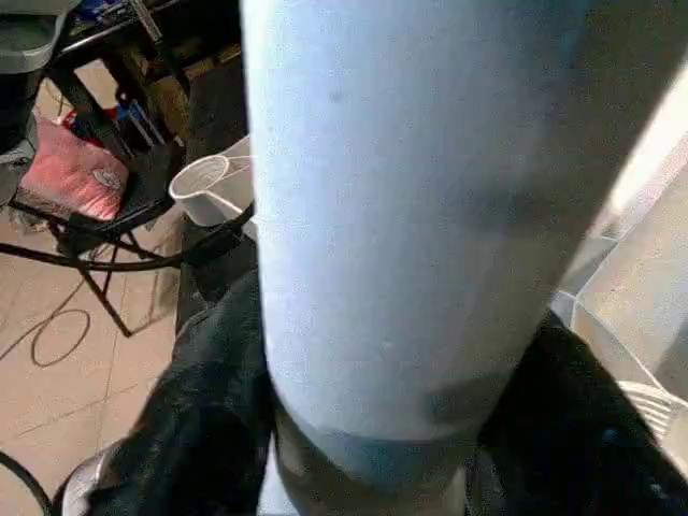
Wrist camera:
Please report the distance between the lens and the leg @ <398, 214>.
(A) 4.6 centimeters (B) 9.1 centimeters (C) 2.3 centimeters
(A)

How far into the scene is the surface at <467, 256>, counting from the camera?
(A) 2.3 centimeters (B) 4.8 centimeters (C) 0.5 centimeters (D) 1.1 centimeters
(B)

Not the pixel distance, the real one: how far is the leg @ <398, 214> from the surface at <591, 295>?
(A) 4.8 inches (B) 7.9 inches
(B)

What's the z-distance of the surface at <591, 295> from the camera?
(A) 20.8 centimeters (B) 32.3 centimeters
(A)

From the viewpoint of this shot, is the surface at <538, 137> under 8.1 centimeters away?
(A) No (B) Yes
(B)

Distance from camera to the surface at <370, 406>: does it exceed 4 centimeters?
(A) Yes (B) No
(A)

